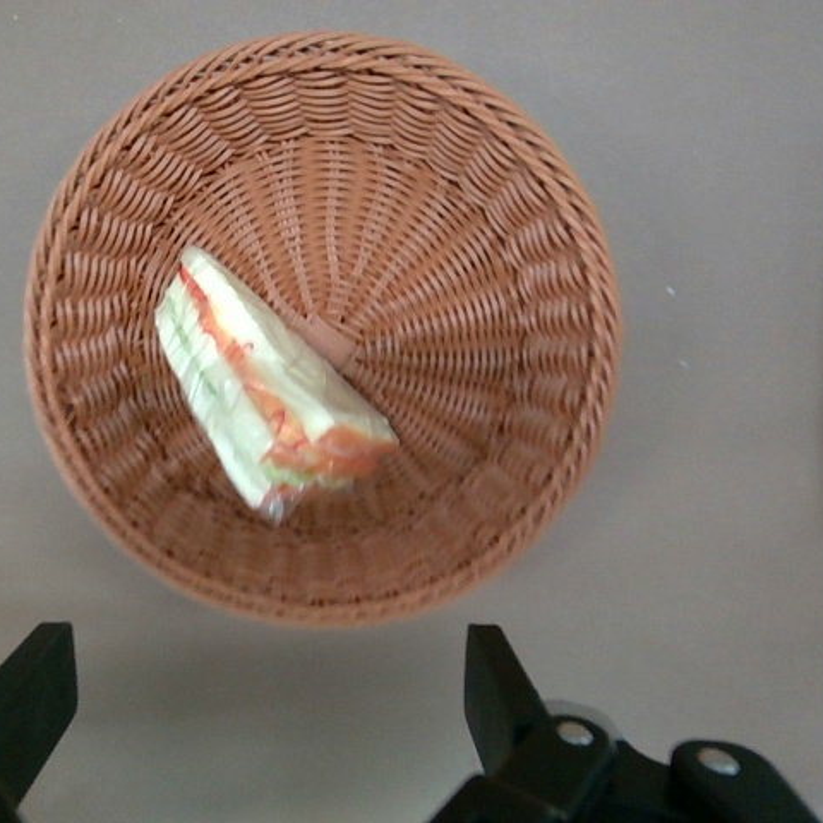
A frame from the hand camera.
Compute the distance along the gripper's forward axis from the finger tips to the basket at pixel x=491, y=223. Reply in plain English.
The remaining forward travel before the fingers are even with the basket at pixel x=491, y=223 is 7.9 in.
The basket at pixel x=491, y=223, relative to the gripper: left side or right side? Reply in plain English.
The basket at pixel x=491, y=223 is positioned to the gripper's right.
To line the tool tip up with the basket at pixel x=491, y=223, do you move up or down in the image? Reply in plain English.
In image space, the end effector points at the basket at pixel x=491, y=223 after moving up.
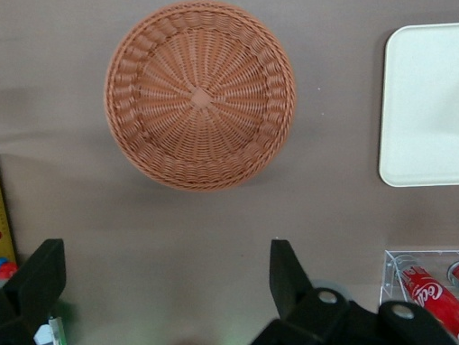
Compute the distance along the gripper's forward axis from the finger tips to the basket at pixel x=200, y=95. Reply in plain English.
The remaining forward travel before the fingers are even with the basket at pixel x=200, y=95 is 16.6 in.
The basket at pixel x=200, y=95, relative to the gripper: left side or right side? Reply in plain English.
The basket at pixel x=200, y=95 is positioned to the gripper's right.
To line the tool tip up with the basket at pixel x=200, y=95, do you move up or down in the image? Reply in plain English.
In image space, the end effector points at the basket at pixel x=200, y=95 after moving up.
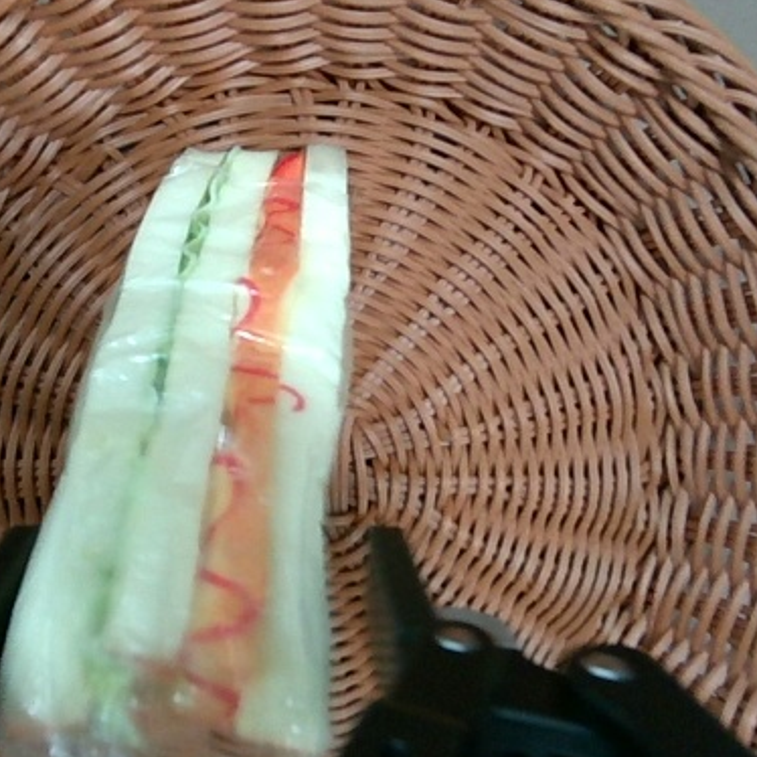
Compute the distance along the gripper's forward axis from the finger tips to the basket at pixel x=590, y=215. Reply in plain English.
The remaining forward travel before the fingers are even with the basket at pixel x=590, y=215 is 3.0 in.
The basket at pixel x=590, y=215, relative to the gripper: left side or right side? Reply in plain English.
The basket at pixel x=590, y=215 is positioned to the gripper's right.
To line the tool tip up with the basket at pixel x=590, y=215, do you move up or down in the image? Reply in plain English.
In image space, the end effector points at the basket at pixel x=590, y=215 after moving up.
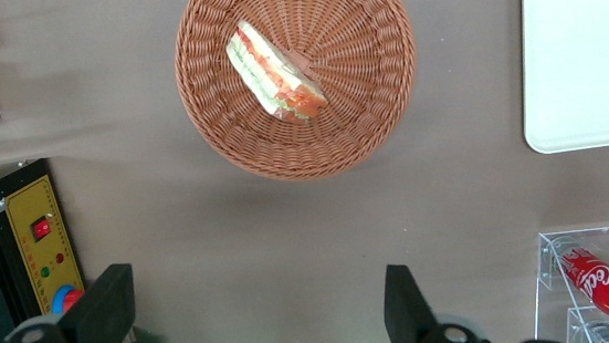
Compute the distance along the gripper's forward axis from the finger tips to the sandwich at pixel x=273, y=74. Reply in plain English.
The remaining forward travel before the fingers are even with the sandwich at pixel x=273, y=74 is 12.7 in.
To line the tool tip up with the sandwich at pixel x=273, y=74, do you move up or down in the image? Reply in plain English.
In image space, the end effector points at the sandwich at pixel x=273, y=74 after moving up.
